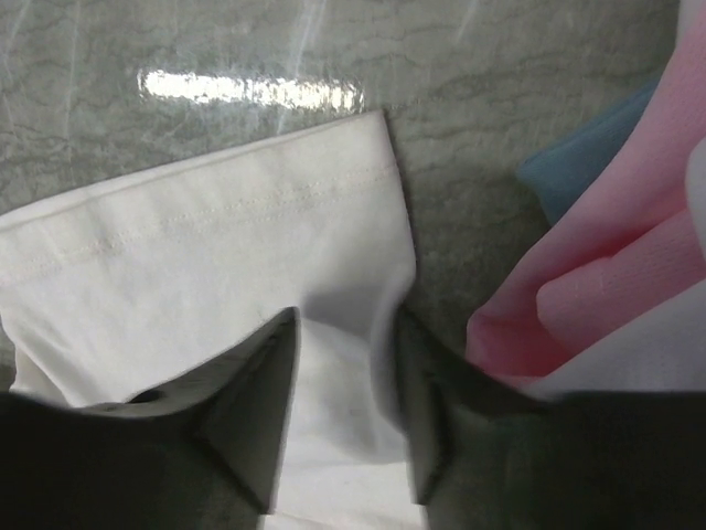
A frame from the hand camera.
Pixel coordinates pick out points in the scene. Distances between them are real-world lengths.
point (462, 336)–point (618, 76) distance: 88 mm
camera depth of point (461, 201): 131 mm
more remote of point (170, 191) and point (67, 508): point (170, 191)
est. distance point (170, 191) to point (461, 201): 100 mm
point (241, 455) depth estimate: 78 mm
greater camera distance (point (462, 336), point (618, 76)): point (462, 336)
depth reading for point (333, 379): 165 mm
